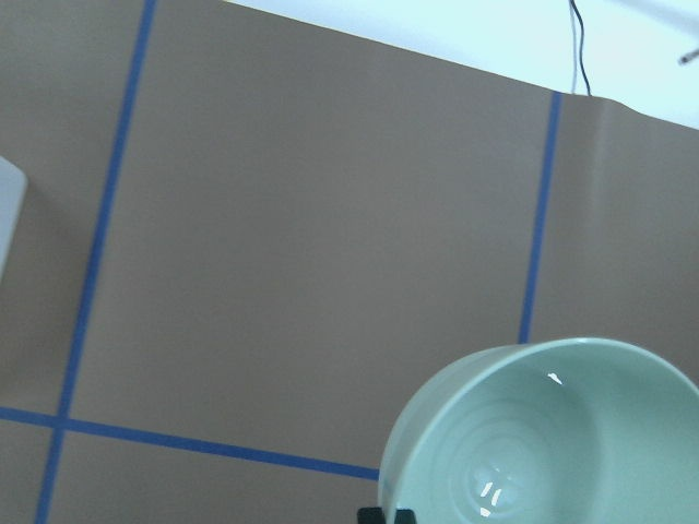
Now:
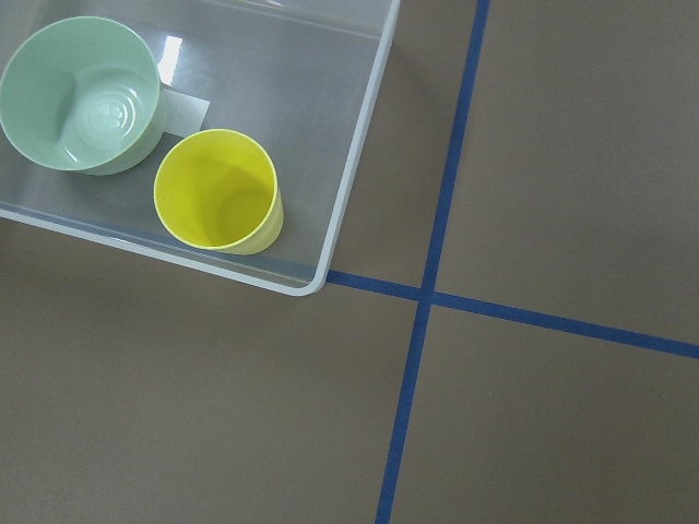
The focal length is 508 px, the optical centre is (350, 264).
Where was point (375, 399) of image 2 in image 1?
out of view
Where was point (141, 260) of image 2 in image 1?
out of view
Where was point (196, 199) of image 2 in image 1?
out of view
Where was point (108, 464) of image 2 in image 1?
out of view
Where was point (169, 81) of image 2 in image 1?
out of view
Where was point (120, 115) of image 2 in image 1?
out of view
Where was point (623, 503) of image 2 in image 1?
out of view
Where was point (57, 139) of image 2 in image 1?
out of view
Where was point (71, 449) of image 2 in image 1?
out of view
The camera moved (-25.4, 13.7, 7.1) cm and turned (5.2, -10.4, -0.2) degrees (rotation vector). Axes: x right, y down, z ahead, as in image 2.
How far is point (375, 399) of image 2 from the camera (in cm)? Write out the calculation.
Same point in image 1: out of view, so can't triangulate
Estimated depth ~ 37.5 cm
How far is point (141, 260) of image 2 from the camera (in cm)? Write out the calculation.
Same point in image 1: out of view, so can't triangulate
Estimated depth ~ 39.6 cm
